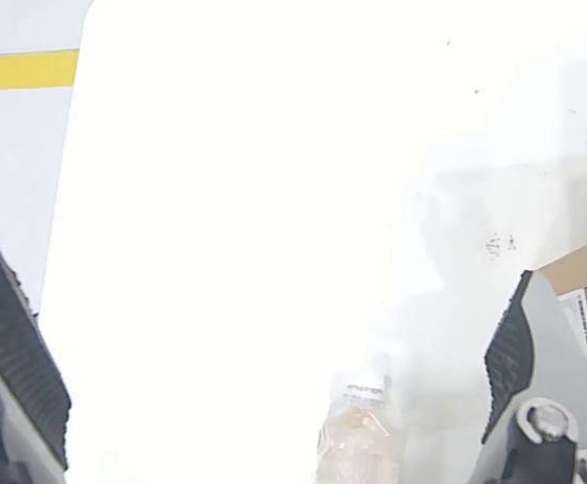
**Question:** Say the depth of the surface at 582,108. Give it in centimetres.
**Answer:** Roughly 45.1 centimetres.

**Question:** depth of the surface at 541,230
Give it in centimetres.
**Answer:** Roughly 43.1 centimetres.

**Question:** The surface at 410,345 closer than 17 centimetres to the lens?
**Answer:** No.

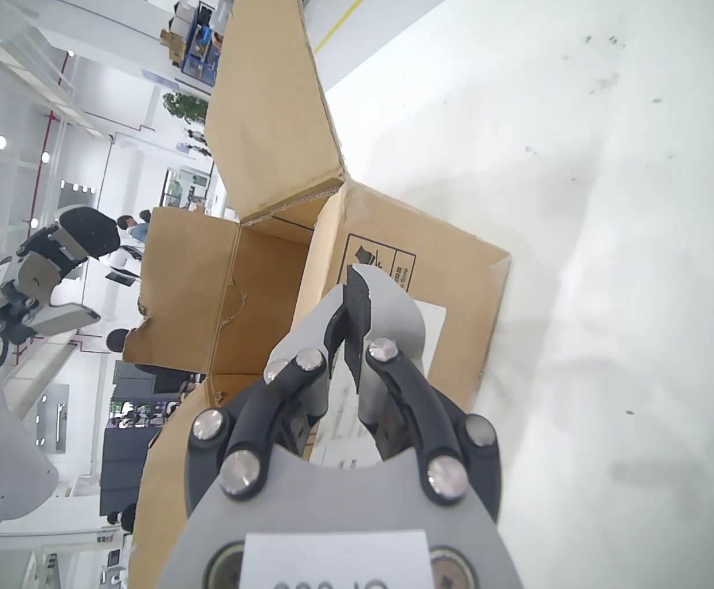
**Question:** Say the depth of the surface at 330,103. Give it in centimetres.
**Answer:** Roughly 59.5 centimetres.

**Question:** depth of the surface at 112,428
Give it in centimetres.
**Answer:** Roughly 405.8 centimetres.

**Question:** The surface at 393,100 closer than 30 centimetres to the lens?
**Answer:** No.

